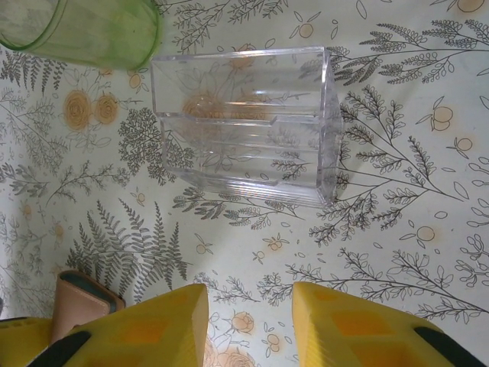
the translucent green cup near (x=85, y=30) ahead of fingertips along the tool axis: 14 centimetres
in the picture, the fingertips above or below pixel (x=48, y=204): below
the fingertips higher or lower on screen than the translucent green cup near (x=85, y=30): lower
